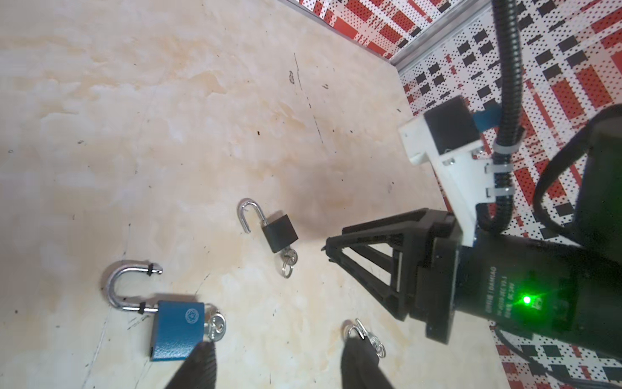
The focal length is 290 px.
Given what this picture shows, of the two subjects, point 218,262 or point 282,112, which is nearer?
point 218,262

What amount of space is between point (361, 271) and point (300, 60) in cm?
33.4

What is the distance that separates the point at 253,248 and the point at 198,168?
0.091 meters

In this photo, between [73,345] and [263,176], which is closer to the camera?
[73,345]

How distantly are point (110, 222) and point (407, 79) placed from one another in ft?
2.468

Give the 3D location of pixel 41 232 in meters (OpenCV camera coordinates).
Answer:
(-0.179, 0.024, 0.171)

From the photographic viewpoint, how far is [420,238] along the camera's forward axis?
0.668ft

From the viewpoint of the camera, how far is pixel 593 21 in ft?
1.800

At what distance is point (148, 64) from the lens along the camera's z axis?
26.6 cm

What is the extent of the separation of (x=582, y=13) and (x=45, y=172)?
804 millimetres

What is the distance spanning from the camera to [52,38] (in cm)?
21.3

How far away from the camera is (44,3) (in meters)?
0.218

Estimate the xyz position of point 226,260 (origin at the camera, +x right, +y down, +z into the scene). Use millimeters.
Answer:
(-78, 56, 257)

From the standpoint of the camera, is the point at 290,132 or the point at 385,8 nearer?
the point at 290,132

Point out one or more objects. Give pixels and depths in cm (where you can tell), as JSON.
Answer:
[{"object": "small metal ring", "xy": [381, 351]}, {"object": "blue padlock", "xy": [176, 329], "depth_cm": 19.7}, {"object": "key", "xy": [214, 328], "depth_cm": 22.4}]

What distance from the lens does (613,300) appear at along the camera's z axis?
0.561ft

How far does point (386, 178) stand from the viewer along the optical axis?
0.509 m

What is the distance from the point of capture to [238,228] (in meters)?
0.276
